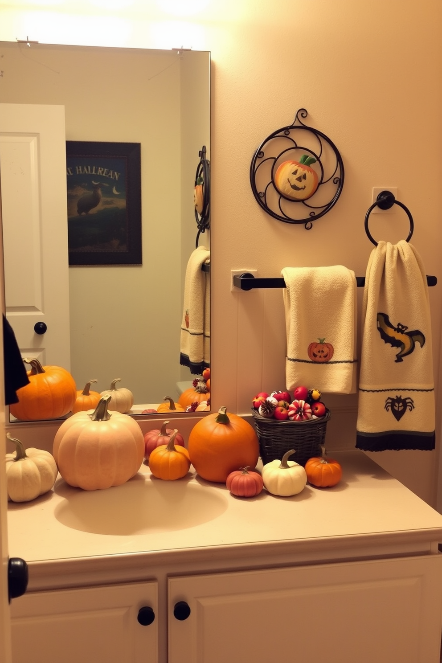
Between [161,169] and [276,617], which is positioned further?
[161,169]

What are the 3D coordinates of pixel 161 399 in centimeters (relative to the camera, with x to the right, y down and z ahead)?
(-17, 19, 168)

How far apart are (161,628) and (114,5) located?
4.72 ft

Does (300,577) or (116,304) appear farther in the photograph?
(116,304)

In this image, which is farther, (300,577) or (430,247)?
(430,247)

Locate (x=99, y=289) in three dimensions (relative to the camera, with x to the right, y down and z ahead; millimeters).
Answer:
(-320, -109, 1588)

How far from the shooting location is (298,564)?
1.25 m

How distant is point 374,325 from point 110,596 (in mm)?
910

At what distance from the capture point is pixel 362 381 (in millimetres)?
1597

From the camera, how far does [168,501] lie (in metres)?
1.46

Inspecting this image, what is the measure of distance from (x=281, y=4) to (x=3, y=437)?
1.40m

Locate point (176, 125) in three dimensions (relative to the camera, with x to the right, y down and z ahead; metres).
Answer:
(-0.12, -0.53, 1.56)

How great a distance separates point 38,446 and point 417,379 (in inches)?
39.9

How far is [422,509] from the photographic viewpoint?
1.38 metres

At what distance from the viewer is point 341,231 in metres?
1.71

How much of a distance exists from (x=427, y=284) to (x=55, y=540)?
1.14m

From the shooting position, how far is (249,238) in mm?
1655

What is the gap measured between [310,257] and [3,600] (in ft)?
4.15

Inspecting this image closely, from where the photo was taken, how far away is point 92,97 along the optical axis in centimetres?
151

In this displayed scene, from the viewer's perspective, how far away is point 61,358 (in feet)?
5.21

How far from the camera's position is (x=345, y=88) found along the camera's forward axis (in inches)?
65.1
